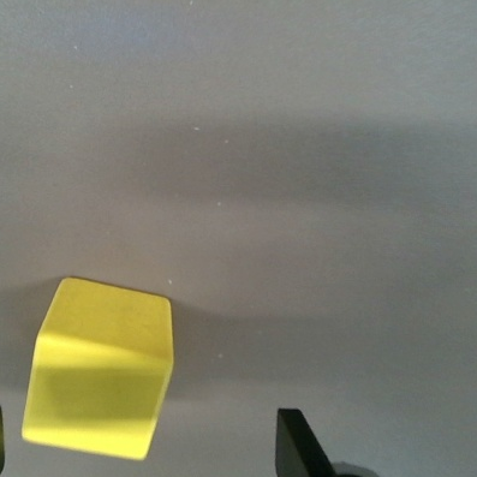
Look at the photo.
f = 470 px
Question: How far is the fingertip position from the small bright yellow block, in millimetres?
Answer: 27

